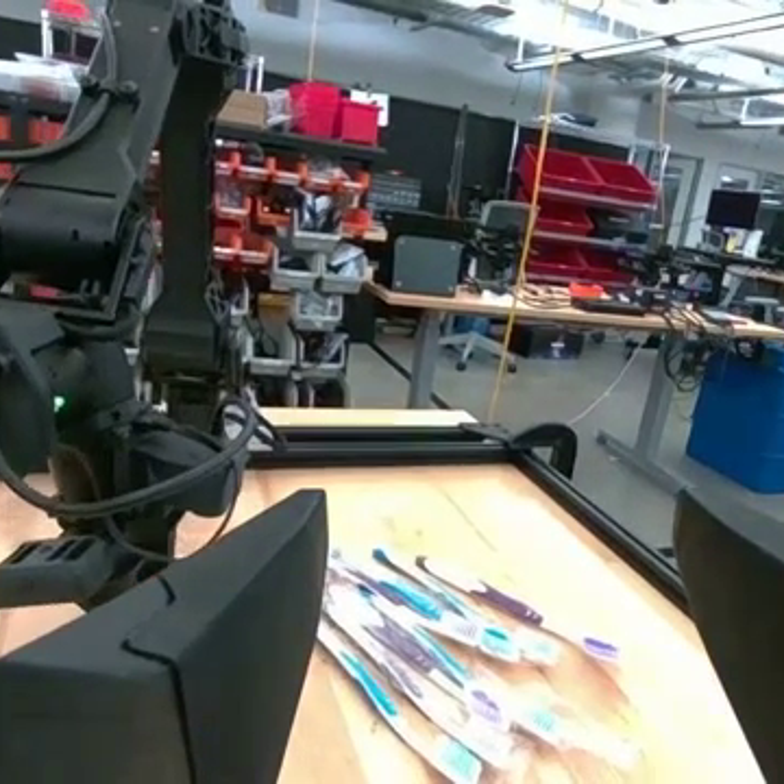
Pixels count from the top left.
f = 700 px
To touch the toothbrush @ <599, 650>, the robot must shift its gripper 0.109 meters right, 0.291 meters down and 0.309 meters forward.
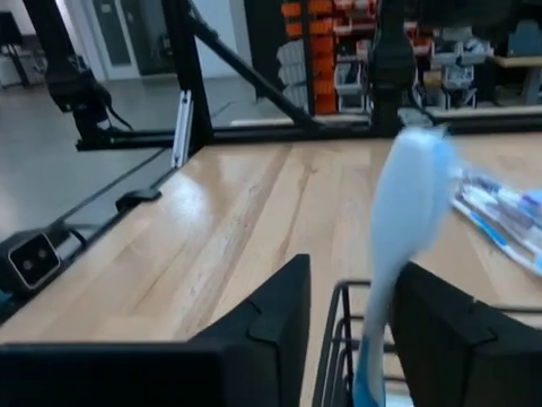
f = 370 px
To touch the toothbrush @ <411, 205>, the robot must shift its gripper 0.014 meters right, 0.025 meters up and 0.014 meters back.
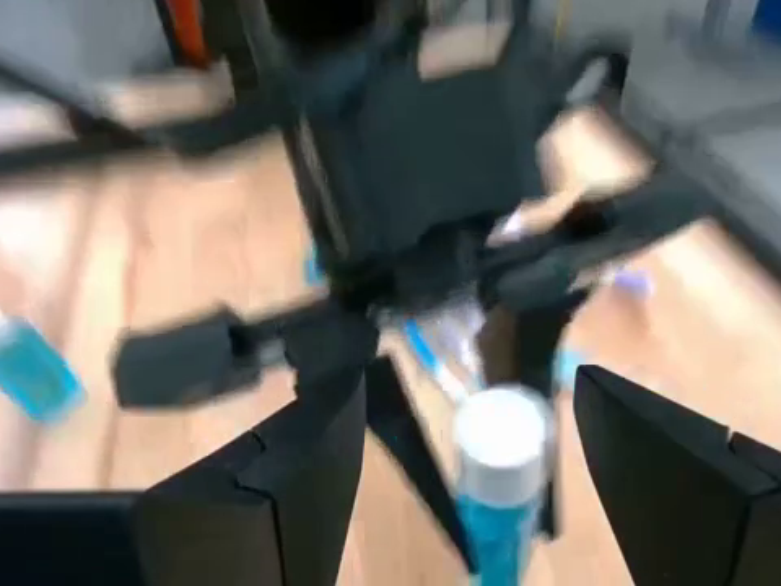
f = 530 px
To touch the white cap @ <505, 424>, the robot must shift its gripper 0.010 meters right, 0.017 meters down and 0.011 meters forward.
